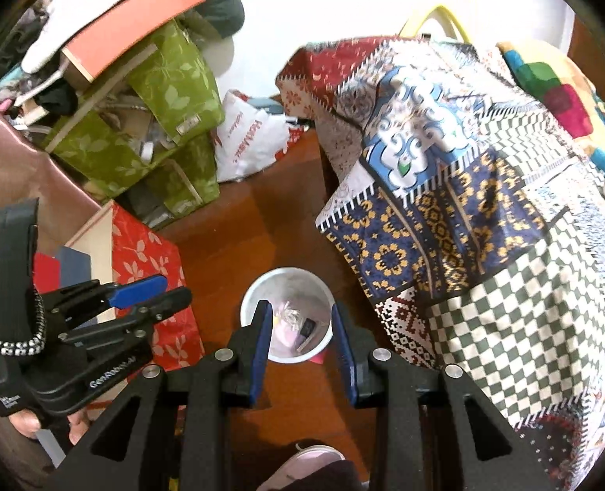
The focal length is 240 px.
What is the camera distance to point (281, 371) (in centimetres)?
57.2

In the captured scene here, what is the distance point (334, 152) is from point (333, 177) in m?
0.267

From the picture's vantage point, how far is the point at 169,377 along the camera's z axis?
6.0 centimetres

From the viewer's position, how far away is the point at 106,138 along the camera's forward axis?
0.370 metres

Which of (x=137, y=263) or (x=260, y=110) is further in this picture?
(x=260, y=110)

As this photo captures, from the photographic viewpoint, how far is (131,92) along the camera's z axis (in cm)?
33.8

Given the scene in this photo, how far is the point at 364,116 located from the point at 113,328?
333 mm

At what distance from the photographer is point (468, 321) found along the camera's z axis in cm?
18.8

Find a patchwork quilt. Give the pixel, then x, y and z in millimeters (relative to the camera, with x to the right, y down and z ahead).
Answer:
(463, 186), at (156, -58, 192)

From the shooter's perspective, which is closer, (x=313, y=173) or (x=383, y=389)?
(x=383, y=389)

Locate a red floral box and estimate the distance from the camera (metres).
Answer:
(145,260), 0.536 metres

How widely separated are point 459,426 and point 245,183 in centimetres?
87.3

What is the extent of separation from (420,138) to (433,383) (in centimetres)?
22.5

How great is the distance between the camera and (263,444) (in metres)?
0.494

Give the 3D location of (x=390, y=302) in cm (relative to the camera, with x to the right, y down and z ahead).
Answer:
(11.4, 7.3, 29.1)

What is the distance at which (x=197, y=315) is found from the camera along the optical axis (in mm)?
672

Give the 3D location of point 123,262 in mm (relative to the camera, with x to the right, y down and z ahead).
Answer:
(-410, 38, 444)

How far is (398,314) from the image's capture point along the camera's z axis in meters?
0.287

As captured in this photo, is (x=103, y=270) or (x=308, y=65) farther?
(x=103, y=270)
